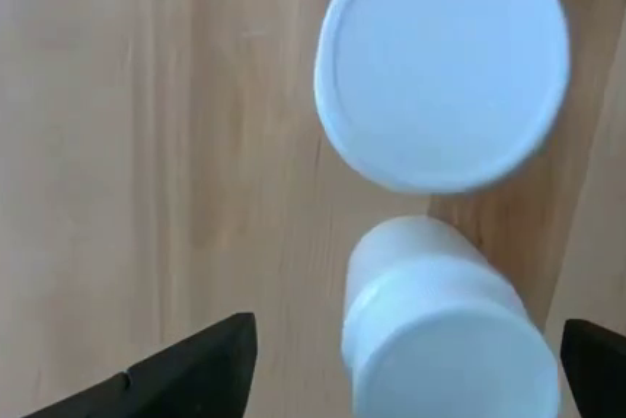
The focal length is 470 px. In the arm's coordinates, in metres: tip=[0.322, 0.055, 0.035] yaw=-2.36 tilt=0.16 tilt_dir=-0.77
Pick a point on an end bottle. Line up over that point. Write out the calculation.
End bottle: at (452, 388)
Where the gripper would land: (418, 342)
Offset right in the picture ≈ 0.004 m
Offset up in the picture ≈ 0.005 m (measured parallel to the ground, though from here the point appears below the landing spot)
Picture right, in the arm's axes = (cos(yaw), sin(yaw)) = (cos(-2.36), sin(-2.36)) = (-0.710, -0.704)
Picture up, in the arm's axes = (-sin(yaw), cos(yaw)) = (0.704, -0.710)
Move = offset right × picture right + offset up × picture up = 0.004 × (-0.710, -0.704) + 0.005 × (0.704, -0.710) = (0.001, -0.006) m
Goal = tip + move = (0.322, 0.055) + (0.001, -0.006) = (0.323, 0.049) m
Distance to move = √(0.001² + (-0.006)²) = 0.006 m
Lined up already (within 0.02 m)? 0.006 < 0.02, so yes
